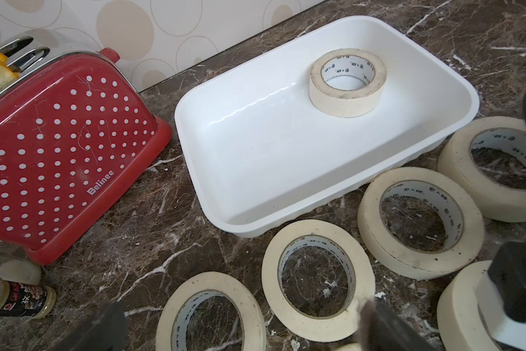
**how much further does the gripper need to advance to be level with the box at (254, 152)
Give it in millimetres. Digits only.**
306

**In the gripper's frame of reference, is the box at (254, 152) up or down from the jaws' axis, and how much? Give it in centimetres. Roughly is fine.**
down by 6

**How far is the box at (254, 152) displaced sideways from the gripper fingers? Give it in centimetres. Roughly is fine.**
right by 2

